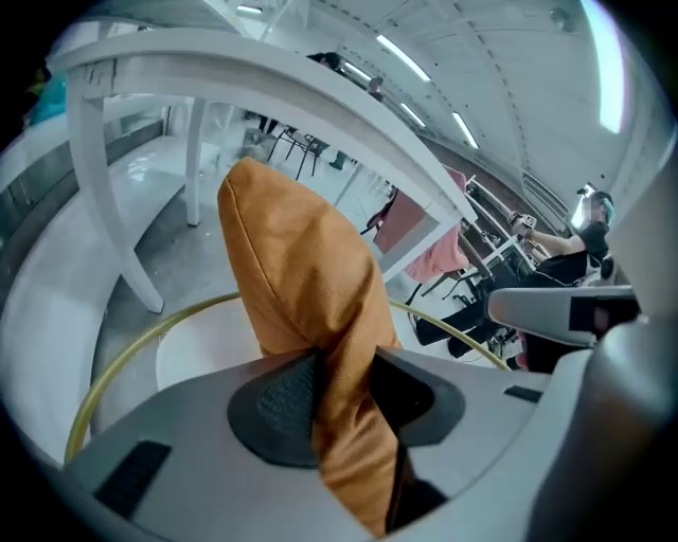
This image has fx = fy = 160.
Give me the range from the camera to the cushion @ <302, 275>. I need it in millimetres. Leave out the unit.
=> 107
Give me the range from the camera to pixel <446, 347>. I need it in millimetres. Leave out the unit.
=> 1235
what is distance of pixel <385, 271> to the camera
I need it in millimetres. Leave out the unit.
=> 458
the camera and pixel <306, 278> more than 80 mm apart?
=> Yes
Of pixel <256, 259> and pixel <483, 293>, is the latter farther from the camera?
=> Yes
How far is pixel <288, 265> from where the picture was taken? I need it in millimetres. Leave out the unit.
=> 108
